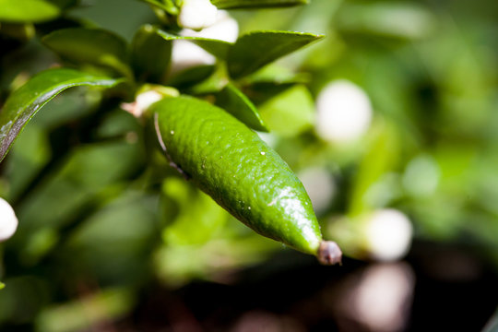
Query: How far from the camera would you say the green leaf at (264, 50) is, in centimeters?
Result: 20.3 cm
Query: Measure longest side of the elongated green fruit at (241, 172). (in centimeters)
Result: 5.2 cm
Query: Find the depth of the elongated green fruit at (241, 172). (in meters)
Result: 0.173 m
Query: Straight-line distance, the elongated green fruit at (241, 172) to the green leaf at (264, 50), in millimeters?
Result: 43 mm
